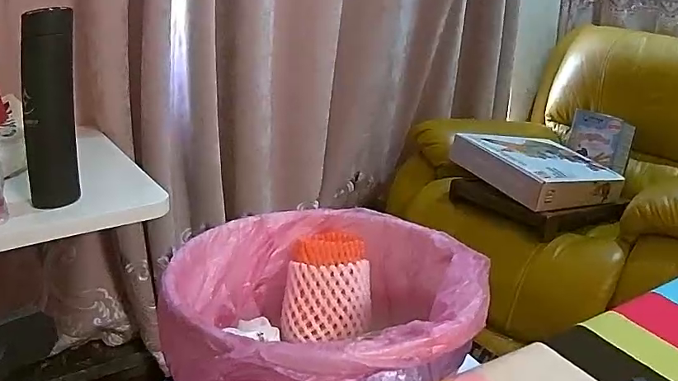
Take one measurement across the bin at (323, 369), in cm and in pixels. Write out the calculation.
Real size ~ 22.9 cm
Opposite edges: (163, 350), (488, 266)
Size in pixels = sqrt((488 - 163)**2 + (350 - 266)**2) = 336 px
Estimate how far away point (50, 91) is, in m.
0.435
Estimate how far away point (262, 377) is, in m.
0.268
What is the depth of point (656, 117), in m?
1.400
